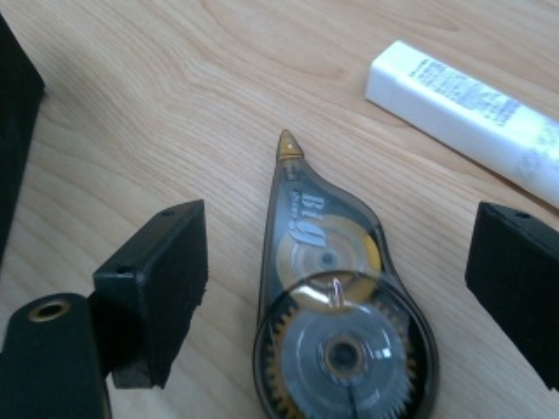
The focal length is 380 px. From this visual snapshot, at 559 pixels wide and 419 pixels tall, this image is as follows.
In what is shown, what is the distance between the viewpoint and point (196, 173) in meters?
0.144

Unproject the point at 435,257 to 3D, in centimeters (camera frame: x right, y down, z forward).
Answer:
(5.2, 1.6, 12.4)

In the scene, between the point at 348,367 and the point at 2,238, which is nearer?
the point at 348,367

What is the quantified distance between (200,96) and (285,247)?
8.4cm

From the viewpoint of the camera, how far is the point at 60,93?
0.167 m

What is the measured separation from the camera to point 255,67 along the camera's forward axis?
17.0cm

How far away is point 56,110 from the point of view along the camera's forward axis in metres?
0.162

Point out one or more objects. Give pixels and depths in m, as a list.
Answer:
- correction tape roller [327,329]: 0.102 m

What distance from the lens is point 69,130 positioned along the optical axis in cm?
15.7

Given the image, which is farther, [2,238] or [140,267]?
[2,238]

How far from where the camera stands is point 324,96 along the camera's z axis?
16.0 centimetres

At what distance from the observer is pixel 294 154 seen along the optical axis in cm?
13.5

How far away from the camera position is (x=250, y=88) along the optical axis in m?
0.164

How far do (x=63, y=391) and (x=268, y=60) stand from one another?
155 mm

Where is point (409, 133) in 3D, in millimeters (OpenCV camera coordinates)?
(52, -30, 149)

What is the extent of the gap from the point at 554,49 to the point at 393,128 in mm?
96

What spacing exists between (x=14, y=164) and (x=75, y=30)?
0.084 m

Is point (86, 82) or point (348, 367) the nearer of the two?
point (348, 367)
